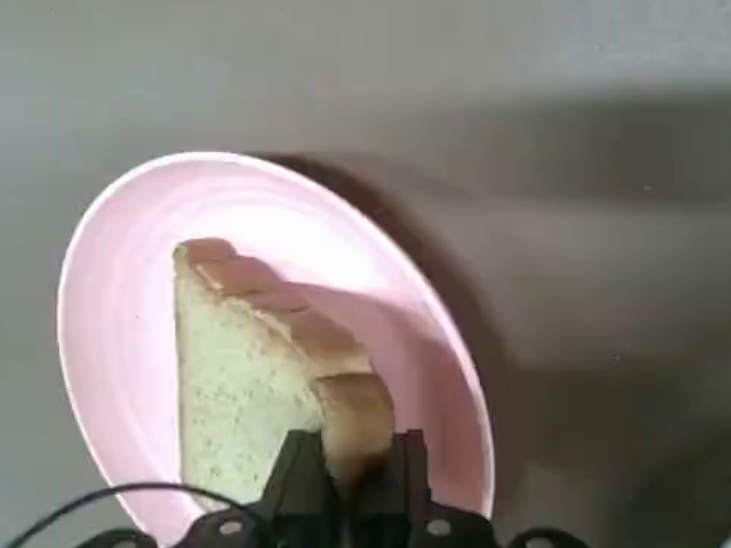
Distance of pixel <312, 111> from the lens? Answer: The camera is 20.8 cm from pixel <312, 111>.
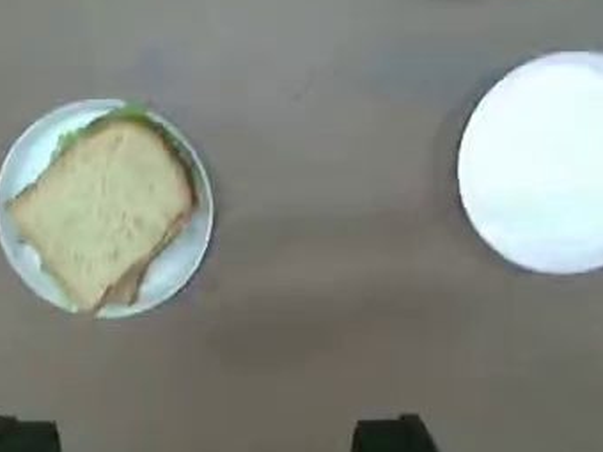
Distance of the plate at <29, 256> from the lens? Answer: The camera is 57.7 cm from the plate at <29, 256>.
